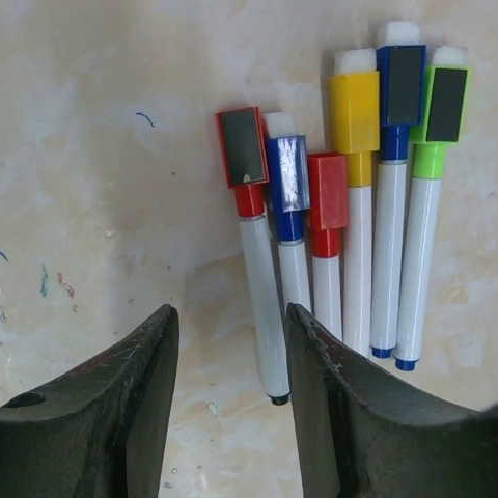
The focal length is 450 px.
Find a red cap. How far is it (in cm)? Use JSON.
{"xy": [327, 163], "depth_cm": 13.9}
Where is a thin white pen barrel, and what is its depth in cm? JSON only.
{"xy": [425, 187], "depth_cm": 14.8}
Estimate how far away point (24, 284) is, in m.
0.151
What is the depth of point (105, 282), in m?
0.155
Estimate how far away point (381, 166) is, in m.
0.148
